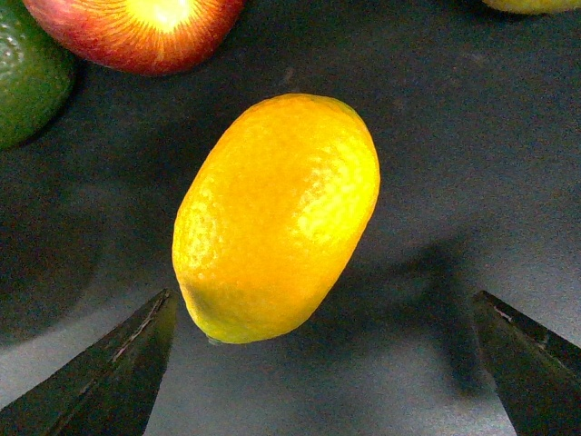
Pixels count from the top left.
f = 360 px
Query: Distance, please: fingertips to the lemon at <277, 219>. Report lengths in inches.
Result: Approx. 1.1 inches
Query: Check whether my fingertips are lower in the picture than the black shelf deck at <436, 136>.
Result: Yes
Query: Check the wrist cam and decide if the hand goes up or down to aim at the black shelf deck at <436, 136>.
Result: Up
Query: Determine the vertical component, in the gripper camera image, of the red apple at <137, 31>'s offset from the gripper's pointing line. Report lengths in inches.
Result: 2.6 inches up
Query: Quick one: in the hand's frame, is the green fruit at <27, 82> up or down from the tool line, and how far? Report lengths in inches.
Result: 1.9 inches up
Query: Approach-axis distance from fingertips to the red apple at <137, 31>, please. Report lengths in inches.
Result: Approx. 1.8 inches
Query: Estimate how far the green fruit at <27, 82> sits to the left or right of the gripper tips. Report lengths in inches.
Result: 4.0 inches left
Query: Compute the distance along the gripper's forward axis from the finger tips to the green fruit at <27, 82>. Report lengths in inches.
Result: Approx. 2.3 inches
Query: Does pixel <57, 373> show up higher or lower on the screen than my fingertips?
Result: Lower
